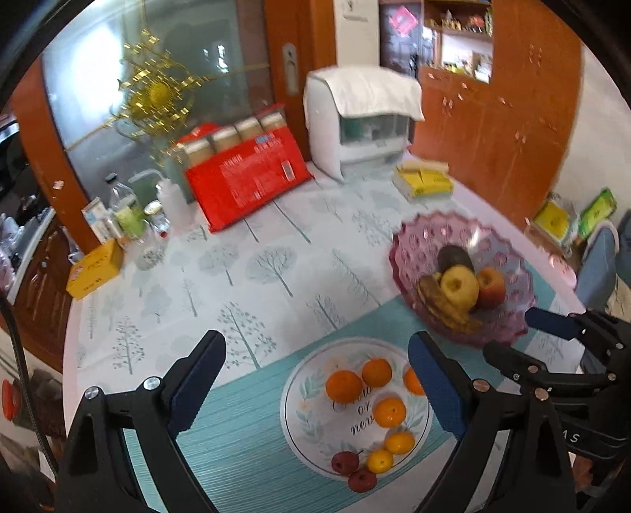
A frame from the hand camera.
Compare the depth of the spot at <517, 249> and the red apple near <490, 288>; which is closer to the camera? the red apple near <490, 288>
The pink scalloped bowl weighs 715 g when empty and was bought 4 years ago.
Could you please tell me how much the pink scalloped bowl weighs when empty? 715 g
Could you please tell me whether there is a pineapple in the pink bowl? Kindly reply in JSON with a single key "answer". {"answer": "no"}
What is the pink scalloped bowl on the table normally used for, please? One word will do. Serving
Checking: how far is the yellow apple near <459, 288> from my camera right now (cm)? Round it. approximately 31 centimetres
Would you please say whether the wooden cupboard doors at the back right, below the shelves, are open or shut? The wooden cupboard doors are shut.
